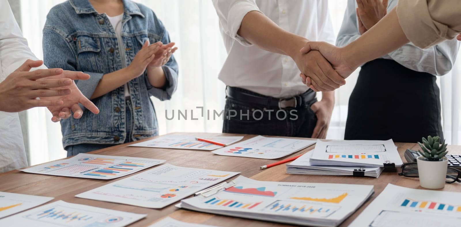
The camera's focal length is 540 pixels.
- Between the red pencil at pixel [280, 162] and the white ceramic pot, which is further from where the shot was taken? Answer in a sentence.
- That's the red pencil.
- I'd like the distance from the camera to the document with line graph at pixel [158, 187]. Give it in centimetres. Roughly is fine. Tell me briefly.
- 120 centimetres or so.
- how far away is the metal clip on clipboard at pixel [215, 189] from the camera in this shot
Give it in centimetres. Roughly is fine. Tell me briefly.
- About 115 centimetres.
